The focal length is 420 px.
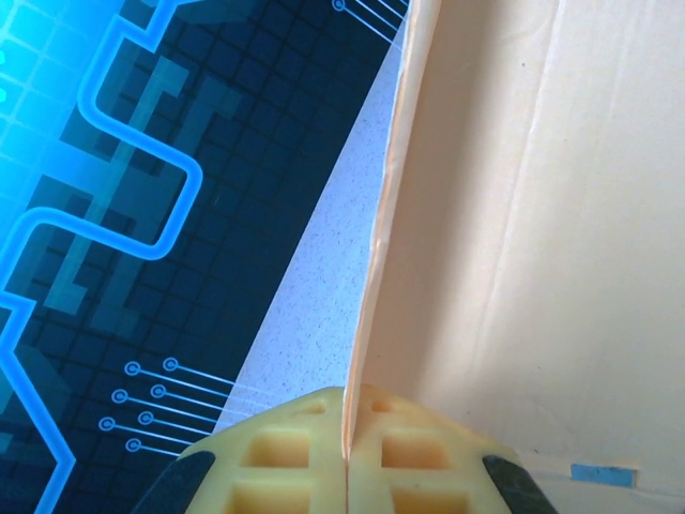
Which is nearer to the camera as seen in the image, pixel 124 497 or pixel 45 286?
pixel 45 286

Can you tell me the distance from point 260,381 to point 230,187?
23.4cm

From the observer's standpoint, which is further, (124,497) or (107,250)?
(124,497)

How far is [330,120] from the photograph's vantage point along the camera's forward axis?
0.54m

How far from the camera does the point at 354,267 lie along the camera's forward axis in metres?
0.38

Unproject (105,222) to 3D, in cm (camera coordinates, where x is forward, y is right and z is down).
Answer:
(47.1, -27.0, -3.9)

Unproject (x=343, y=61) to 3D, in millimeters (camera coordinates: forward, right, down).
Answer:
(539, 1, -253)

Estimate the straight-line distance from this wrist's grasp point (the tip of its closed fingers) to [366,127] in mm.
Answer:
456

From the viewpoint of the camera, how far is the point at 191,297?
515 millimetres

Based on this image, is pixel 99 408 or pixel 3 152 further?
pixel 99 408

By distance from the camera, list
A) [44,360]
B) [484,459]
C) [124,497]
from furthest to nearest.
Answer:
[124,497]
[44,360]
[484,459]

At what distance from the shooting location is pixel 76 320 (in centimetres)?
47.4

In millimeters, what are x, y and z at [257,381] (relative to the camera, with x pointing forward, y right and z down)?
(477, -98, 144)

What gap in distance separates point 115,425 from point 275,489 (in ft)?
1.80

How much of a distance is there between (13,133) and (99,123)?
81 mm

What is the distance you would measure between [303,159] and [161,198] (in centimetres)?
18.0

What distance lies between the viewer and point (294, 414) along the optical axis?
7.6 cm

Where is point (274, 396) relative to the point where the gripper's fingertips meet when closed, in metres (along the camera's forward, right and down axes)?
(0.329, -0.070, 0.108)

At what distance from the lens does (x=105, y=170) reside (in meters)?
0.46

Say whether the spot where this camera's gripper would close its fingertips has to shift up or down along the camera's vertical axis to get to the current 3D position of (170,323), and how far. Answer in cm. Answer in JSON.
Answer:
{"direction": "down", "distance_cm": 4.9}

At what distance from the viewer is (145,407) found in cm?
51.3

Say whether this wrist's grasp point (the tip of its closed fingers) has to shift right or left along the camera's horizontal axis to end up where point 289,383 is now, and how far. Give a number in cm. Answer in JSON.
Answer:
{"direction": "left", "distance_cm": 5.2}

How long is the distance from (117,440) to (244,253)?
0.911ft

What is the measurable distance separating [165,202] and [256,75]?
0.19 metres

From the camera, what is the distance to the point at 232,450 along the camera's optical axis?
6.4cm

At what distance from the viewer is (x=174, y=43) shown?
0.47 metres

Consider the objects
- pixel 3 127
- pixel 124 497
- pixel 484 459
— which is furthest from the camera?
pixel 124 497
